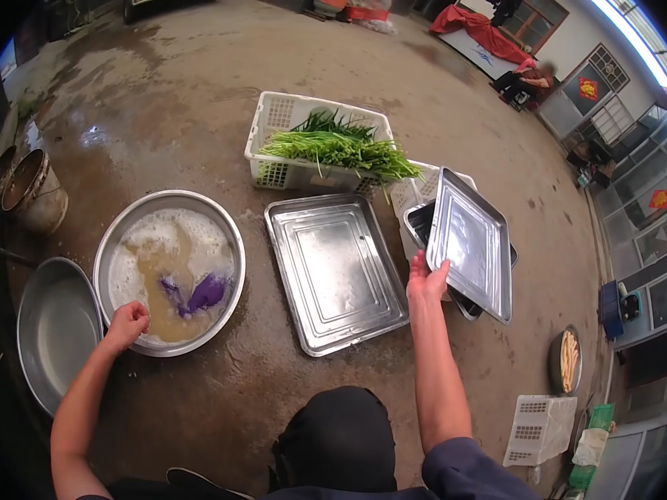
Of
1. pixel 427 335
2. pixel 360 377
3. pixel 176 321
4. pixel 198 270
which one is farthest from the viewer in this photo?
pixel 360 377

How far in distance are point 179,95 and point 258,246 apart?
0.808 m

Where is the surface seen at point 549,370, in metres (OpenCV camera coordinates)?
(1.069, 0.590, 0.819)

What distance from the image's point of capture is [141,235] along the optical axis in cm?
52.5

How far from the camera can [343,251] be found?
0.750 meters

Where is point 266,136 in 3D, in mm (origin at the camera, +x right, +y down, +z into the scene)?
(-247, -418, 854)

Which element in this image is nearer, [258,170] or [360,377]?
[360,377]

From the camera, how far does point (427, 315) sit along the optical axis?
0.413 metres

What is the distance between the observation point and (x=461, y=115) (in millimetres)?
1432

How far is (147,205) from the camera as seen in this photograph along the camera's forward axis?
21.47 inches

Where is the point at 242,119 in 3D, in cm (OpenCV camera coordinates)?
(-35.5, -51.1, 85.8)

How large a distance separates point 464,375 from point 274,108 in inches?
44.71

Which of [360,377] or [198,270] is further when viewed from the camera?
[360,377]

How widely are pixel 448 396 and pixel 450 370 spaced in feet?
0.149

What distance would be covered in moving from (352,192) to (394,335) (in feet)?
1.488

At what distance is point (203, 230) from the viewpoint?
593 mm

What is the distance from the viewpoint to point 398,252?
2.636ft

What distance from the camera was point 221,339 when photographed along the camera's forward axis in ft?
1.831

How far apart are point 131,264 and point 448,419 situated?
73.9 cm

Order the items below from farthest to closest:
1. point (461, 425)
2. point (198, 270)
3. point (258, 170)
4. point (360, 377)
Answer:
1. point (258, 170)
2. point (360, 377)
3. point (198, 270)
4. point (461, 425)

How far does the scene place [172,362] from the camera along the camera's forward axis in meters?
0.487

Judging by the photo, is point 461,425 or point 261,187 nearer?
point 461,425

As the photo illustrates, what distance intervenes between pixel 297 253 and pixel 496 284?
0.581 metres
